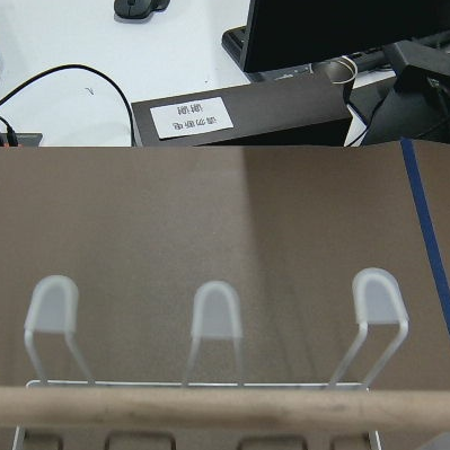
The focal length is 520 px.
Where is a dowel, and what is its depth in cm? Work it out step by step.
Position in the image: (278, 409)
Opposite edges: (206, 388), (206, 428)
Size in the image = 428 - 388 = 40 px
Physical size ≈ 1.3 cm
Depth = focal length · physical size / size in the image = 520 · 1.3 / 40 = 16.9 cm
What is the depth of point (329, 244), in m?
0.424
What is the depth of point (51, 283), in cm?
22.0
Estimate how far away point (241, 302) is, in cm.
39.5
